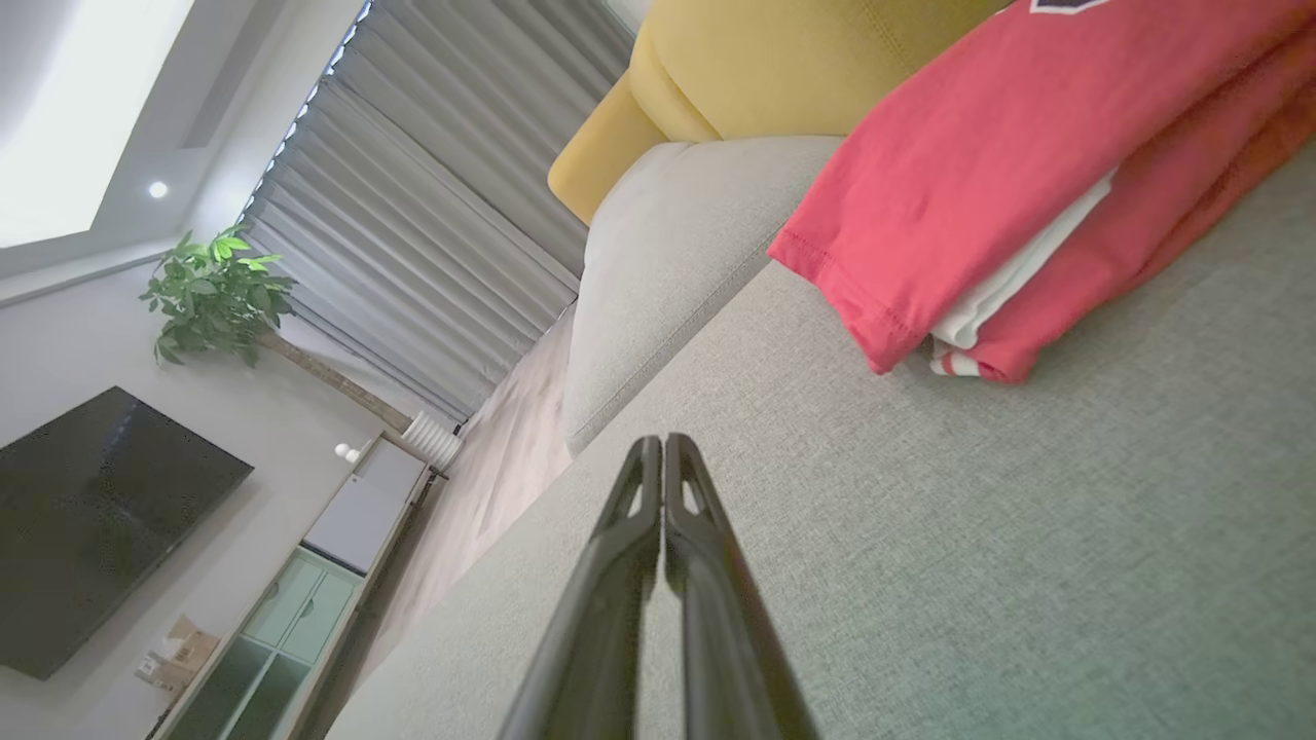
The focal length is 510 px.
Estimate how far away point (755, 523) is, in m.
0.225
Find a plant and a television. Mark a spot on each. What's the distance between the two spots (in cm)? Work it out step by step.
Plant: pixel (211, 298), depth ~ 271.9 cm
Television: pixel (94, 523), depth ~ 187.0 cm
Offset in the image plane ~ 109.5 cm
Depth offset = 271.9 - 187.0 = 84.9 cm
Distance = sqrt(offset in the image plane**2 + depth offset**2) = sqrt(109.5**2 + 84.9**2) = 138.6 cm
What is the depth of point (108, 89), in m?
2.206
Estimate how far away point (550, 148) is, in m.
3.309
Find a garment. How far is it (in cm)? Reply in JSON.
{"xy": [1007, 176], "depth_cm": 17.7}
